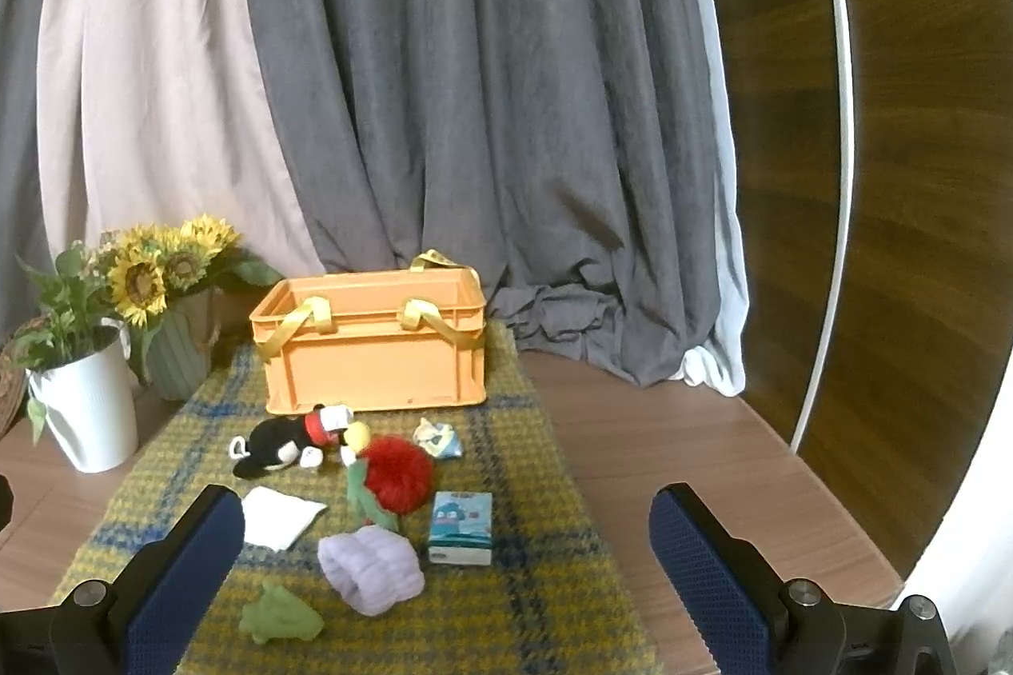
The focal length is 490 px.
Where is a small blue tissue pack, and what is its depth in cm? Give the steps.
Position in the image: (460, 528)
Edge pixels: (429, 528), (492, 530)
Apparent span = √((492 - 429)² + (530 - 528)²) = 63 px
Real span ≈ 5.3 cm
Distance from the camera = focal length × real span / apparent span = 490 × 5.3 / 63 = 41.2 cm
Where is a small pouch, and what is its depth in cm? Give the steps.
Position in the image: (438, 435)
Edge pixels: (414, 434), (462, 446)
Apparent span = √((462 - 414)² + (446 - 434)²) = 49 px
Real span ≈ 5.5 cm
Distance from the camera = focal length × real span / apparent span = 490 × 5.5 / 49 = 55.0 cm
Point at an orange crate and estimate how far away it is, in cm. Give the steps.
Position in the image: (376, 354)
Edge pixels: (257, 349), (484, 335)
Apparent span = √((484 - 257)² + (349 - 335)²) = 227 px
Real span ≈ 28.0 cm
Distance from the camera = focal length × real span / apparent span = 490 × 28.0 / 227 = 60.4 cm
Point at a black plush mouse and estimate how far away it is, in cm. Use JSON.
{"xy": [281, 445], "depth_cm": 49.8}
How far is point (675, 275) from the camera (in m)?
0.610
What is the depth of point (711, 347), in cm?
67.2
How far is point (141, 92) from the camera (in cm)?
62.2
